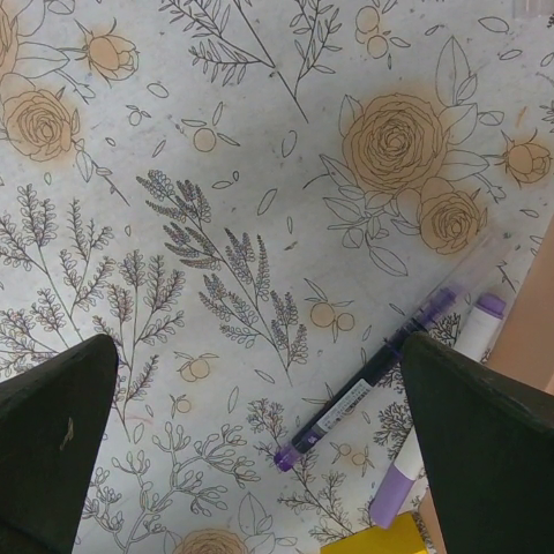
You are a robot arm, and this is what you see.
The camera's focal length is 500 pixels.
1. Does the left half of the photo contain less or more of the purple pen seen at (367, 380) than the right half?
Options: more | less
less
2. If I push the purple pen seen at (367, 380) from its left side, will it move away from the centre or toward the centre of the photo?
Options: toward the centre | away from the centre
away from the centre
3. If the camera pans steadily, which direction, right or left, makes the purple-capped marker seen at (396, 489) drop out of view soonest?
Options: left | right
left
